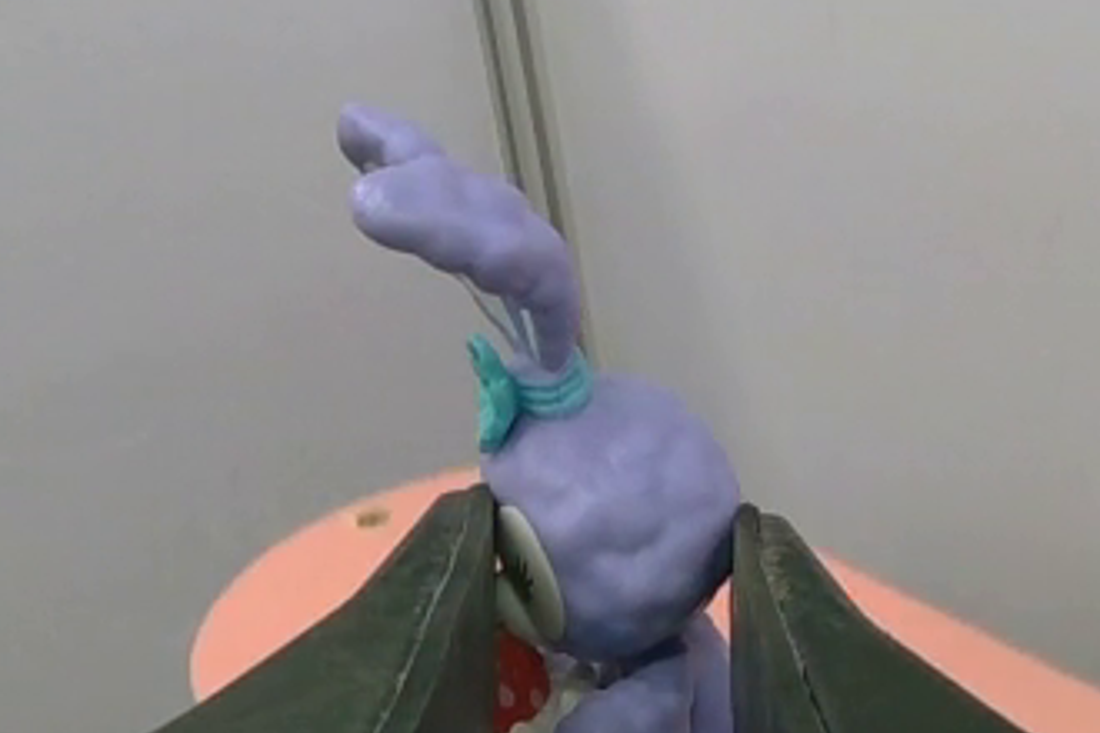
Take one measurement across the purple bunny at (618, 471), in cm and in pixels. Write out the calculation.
Real size ≈ 2.5 cm
Endpoints: (501, 513), (714, 437)
Size in the image = √((714 − 501)² + (513 − 437)²) = 226 px
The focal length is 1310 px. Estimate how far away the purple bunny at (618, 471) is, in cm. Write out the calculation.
Distance = focal length × real size ÷ size in the image = 1310 × 2.5 ÷ 226 = 14.5 cm
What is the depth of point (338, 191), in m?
0.81
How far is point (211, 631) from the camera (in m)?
0.43
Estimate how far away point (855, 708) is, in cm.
8.7
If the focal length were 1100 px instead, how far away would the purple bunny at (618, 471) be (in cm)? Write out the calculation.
Distance = focal length × real size ÷ size in the image = 1100 × 2.5 ÷ 226 = 12.2 cm
